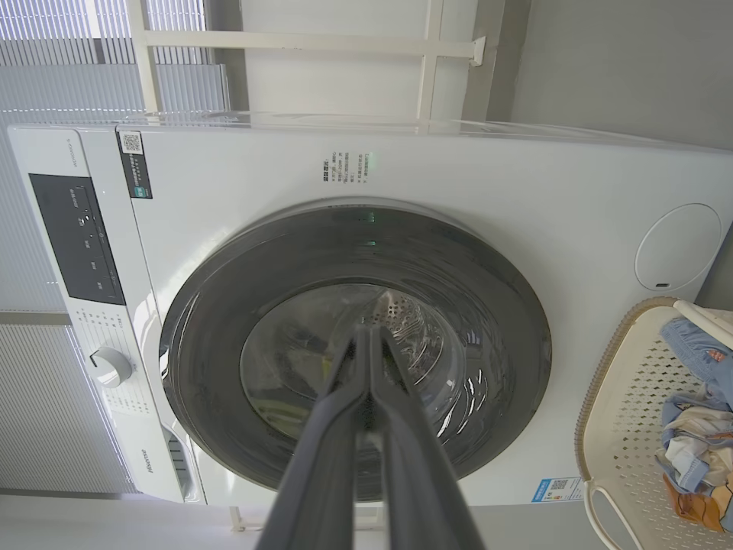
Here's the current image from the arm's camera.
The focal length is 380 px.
1. The surface at column 37, row 31 from the surface at column 97, row 230, distance?
49.6 in
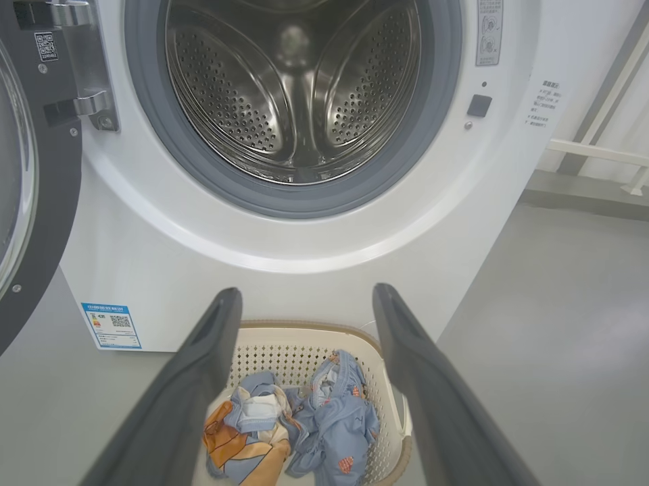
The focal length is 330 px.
2. The surface at column 49, row 218 from the surface at column 562, row 34, distance?
19.4 in
